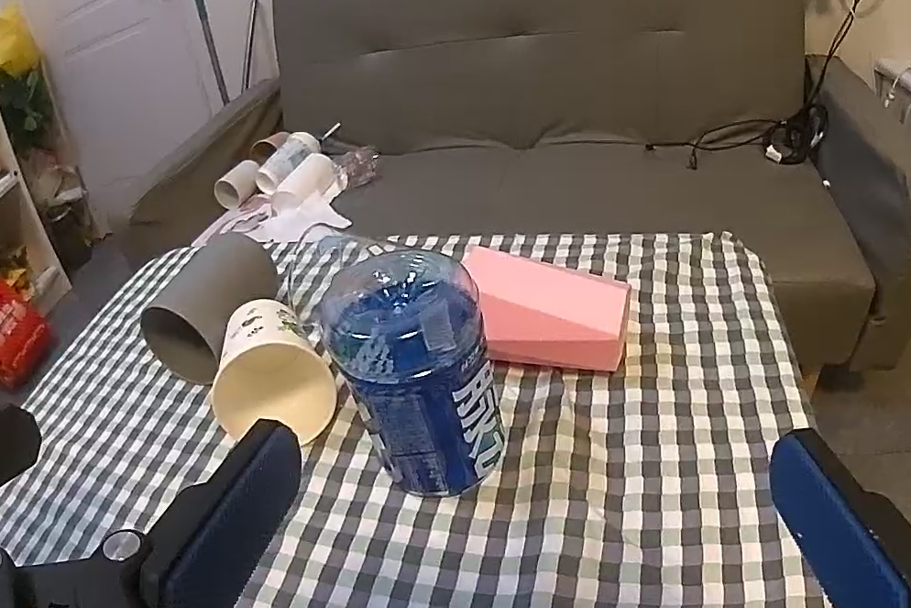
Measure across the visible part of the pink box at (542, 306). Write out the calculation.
Real size ≈ 5.9 cm
Edge pixels: (529, 365), (552, 265)
Size in the image = √((552 − 529)² + (365 − 265)²) = 103 px
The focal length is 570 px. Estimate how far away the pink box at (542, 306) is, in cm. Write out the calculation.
Depth = focal length × real size ÷ size in the image = 570 × 5.9 ÷ 103 = 32.7 cm
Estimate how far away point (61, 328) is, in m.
1.29
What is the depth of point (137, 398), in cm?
33.1
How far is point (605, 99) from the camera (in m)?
1.09
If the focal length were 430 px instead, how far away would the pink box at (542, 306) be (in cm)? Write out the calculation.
Depth = focal length × real size ÷ size in the image = 430 × 5.9 ÷ 103 = 24.6 cm
